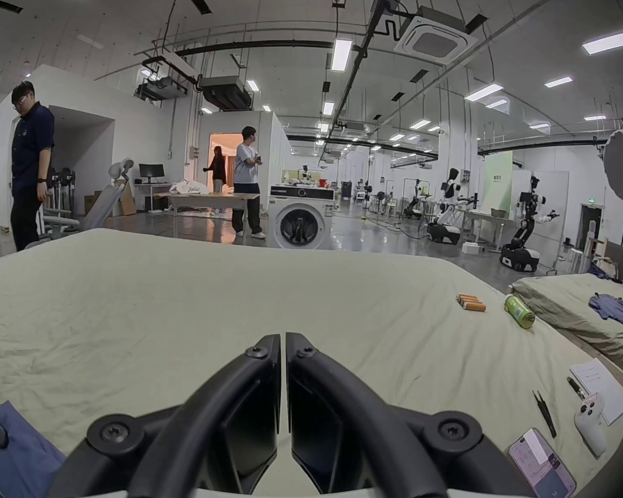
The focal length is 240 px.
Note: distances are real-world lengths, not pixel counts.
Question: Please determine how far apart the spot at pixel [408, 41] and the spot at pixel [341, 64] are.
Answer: About 1.69 meters apart.

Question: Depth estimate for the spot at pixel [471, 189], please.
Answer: The spot at pixel [471, 189] sits about 5.99 meters away.

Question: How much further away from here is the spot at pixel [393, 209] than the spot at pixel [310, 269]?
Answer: Roughly 6.95 meters.

